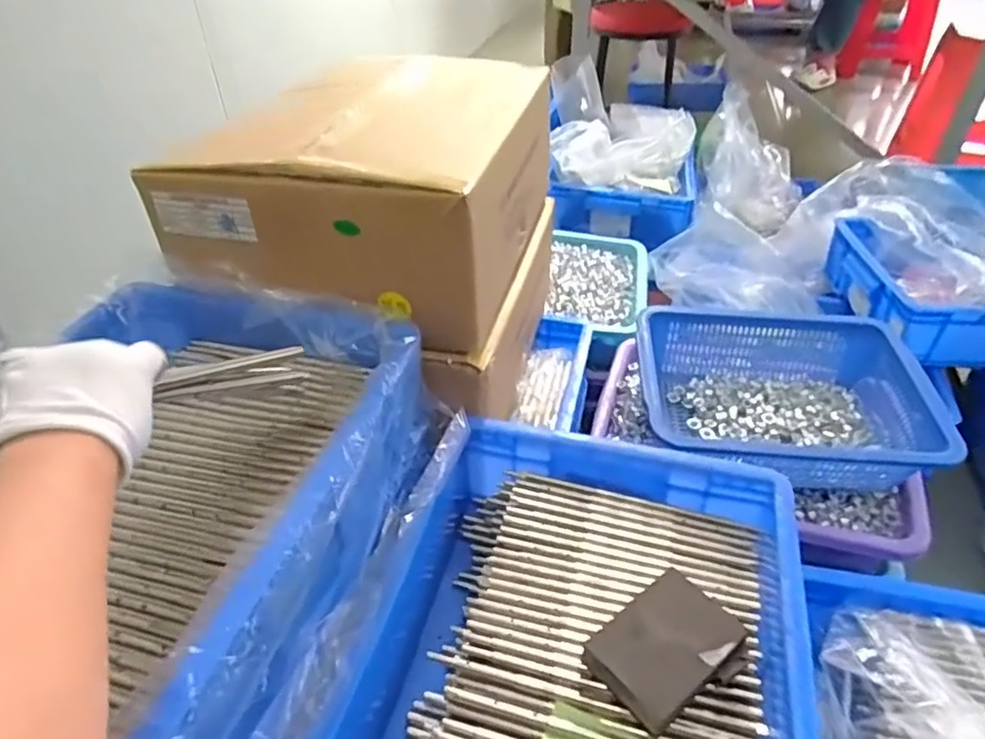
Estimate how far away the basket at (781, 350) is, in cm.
73.3
